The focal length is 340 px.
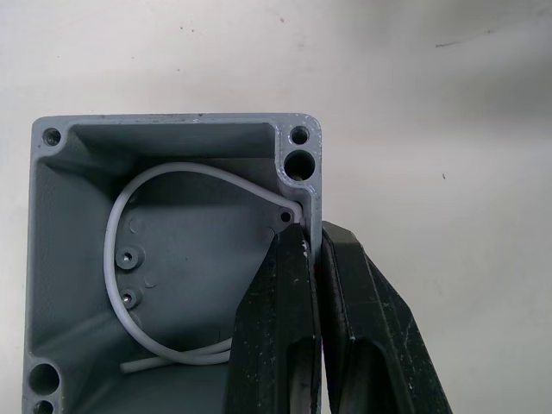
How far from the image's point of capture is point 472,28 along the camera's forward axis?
14.8 cm

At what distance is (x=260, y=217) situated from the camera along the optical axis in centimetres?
11.6

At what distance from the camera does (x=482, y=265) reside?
134 mm

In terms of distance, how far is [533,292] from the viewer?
132 millimetres

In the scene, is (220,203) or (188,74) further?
(188,74)

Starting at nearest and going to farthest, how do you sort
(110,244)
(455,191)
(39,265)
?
1. (39,265)
2. (110,244)
3. (455,191)

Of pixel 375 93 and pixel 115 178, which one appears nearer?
pixel 115 178

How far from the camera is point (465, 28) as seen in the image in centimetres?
14.8

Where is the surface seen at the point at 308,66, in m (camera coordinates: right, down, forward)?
(0.014, -0.060, 0.146)

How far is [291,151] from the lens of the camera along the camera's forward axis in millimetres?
82

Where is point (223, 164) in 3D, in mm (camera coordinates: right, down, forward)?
(-18, -15, 118)

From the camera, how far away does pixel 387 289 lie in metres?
0.069

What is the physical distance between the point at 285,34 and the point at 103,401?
15.1 centimetres

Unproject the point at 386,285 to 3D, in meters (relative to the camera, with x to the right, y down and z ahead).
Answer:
(0.023, 0.016, 0.070)

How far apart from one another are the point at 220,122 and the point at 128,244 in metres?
0.062

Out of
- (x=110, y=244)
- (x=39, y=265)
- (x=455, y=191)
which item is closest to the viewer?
(x=39, y=265)

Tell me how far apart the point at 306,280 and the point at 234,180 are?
0.169ft

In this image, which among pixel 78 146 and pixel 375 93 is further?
pixel 375 93

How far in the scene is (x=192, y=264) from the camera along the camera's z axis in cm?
11.8

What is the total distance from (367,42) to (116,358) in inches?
6.14

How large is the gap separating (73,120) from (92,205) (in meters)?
0.035

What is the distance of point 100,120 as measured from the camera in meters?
0.082

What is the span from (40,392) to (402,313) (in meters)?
0.090
